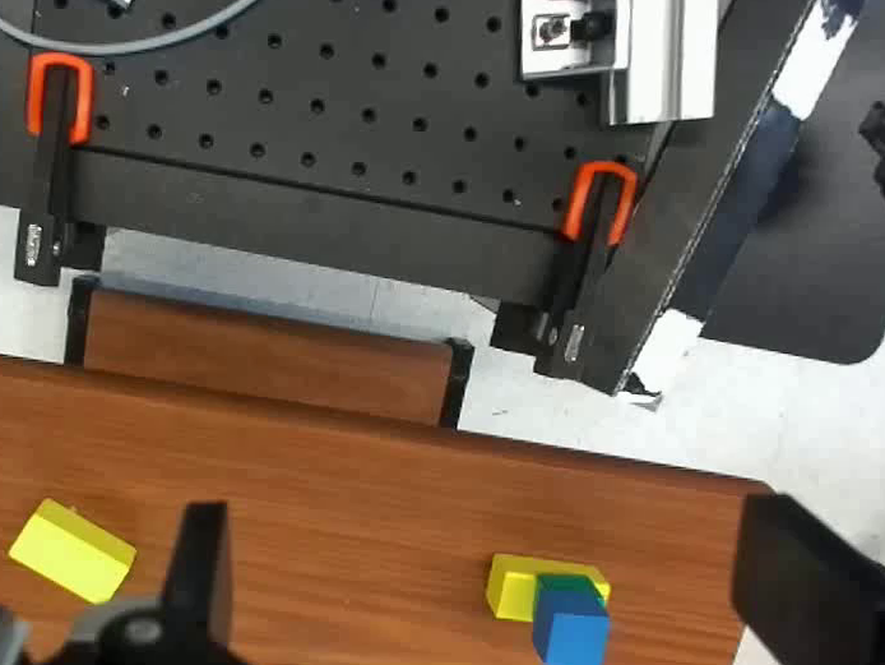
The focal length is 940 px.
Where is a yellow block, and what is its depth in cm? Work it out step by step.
Position in the image: (65, 546)
Edges: (26, 525), (122, 580)
Size in the image = sqrt((122 - 26)^2 + (580 - 525)^2) = 111 px
Real size: about 5.8 cm
Depth = focal length * real size / size in the image = 940 * 5.8 / 111 = 49.1 cm
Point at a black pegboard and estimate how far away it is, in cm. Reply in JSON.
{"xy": [348, 93], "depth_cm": 47.2}
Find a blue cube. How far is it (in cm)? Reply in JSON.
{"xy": [569, 614], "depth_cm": 45.7}
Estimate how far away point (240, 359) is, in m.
1.165
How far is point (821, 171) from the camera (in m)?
0.492
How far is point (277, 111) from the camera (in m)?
0.473
